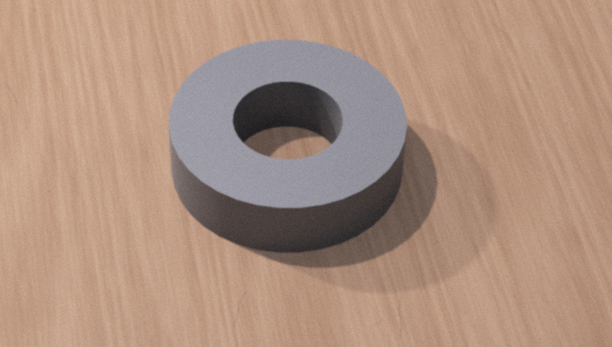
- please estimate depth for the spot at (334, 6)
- 52.7 cm
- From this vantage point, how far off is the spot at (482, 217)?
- 46.4 cm
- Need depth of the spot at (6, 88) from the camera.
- 49.7 cm
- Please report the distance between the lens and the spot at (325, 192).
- 44.4 cm
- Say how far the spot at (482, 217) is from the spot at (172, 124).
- 9.4 cm
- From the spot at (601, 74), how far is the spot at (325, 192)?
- 11.5 cm
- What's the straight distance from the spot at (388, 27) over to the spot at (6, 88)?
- 12.4 cm
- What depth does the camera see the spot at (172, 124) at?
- 46.1 cm
